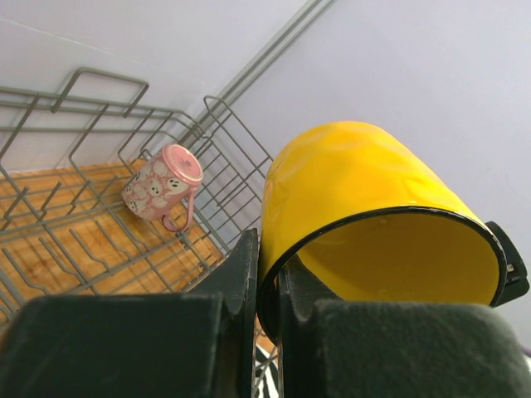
Planning a pinch grasp on the pink cup at pixel x=170, y=178: how wide is it?
A) 0.098 metres B) 0.175 metres
Answer:
A)
I'm wondering how far the yellow cup at pixel x=378, y=199 is from the handle at pixel x=168, y=224.
A) 0.130 metres B) 0.263 metres C) 0.531 metres D) 0.064 metres
Answer:
C)
If I'm looking through this camera, how far away is the yellow cup at pixel x=378, y=199?
A) 0.105 metres B) 0.067 metres
Answer:
A)
